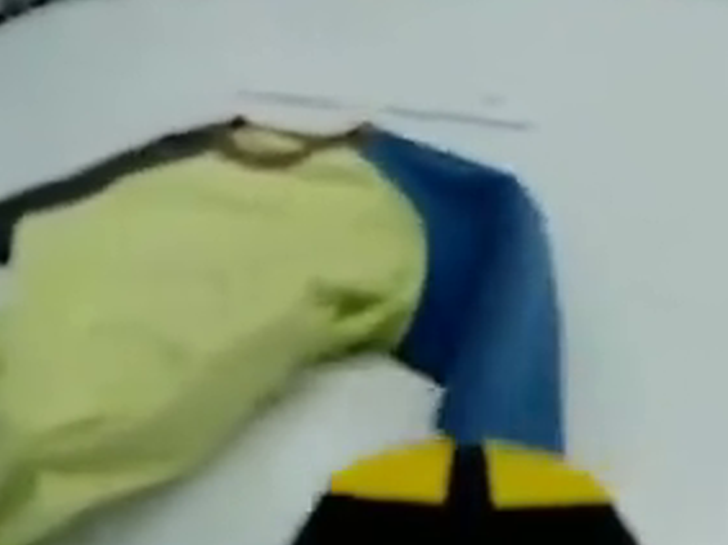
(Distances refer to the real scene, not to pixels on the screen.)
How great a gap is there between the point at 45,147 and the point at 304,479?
1.535 feet

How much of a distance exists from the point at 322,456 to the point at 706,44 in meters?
0.602

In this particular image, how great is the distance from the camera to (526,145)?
363 millimetres

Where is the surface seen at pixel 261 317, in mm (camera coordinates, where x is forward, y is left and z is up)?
(224, 43, -19)

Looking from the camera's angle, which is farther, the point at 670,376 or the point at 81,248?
the point at 81,248

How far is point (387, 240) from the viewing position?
28.5 cm

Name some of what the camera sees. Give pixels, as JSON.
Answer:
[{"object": "blue sleeve", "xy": [487, 299]}]

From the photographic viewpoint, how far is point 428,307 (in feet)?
0.794

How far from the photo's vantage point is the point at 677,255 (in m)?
0.253

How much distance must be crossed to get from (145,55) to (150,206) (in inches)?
17.98

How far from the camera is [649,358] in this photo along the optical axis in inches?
8.26

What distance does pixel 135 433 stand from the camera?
0.597ft

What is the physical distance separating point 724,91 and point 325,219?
387 mm

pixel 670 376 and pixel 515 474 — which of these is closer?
pixel 515 474

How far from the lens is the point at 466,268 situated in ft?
0.819

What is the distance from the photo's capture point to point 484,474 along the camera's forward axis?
0.101 metres

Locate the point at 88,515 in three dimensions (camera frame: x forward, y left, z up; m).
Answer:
(0.188, 0.117, -0.103)

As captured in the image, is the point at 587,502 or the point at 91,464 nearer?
the point at 587,502
